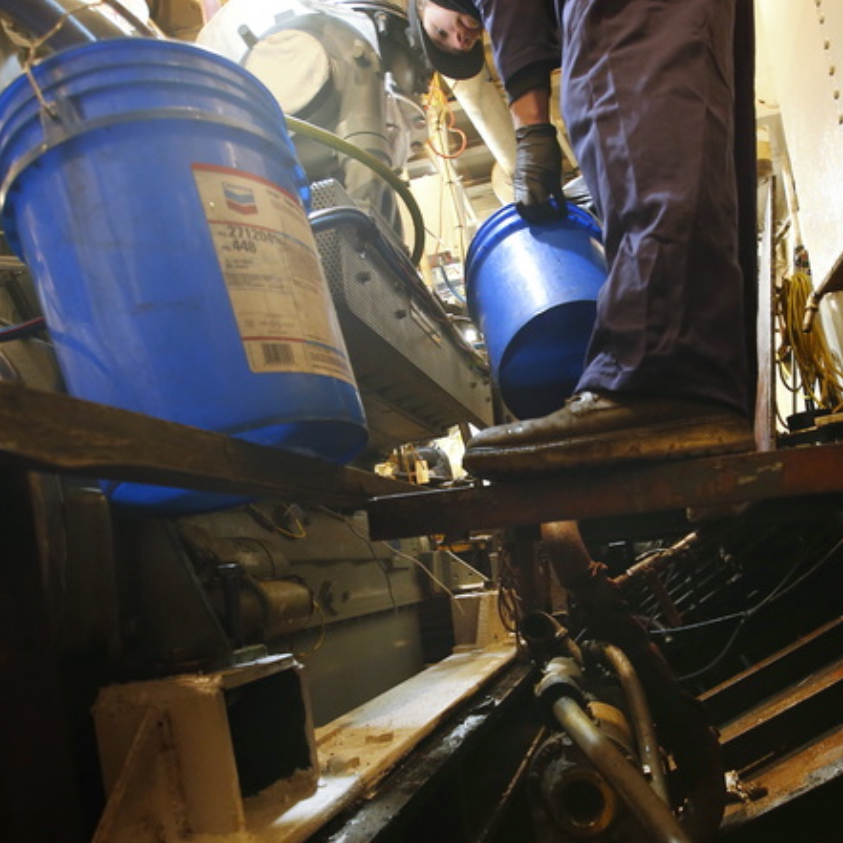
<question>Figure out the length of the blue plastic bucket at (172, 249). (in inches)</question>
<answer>17.0</answer>
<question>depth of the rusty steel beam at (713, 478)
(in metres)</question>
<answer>0.795</answer>
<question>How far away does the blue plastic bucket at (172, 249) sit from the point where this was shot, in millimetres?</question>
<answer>714</answer>
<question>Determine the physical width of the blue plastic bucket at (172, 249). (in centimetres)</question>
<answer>27.6</answer>
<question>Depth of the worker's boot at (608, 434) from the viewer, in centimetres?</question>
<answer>78.7</answer>
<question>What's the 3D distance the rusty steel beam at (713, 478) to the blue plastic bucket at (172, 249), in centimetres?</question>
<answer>57.2</answer>
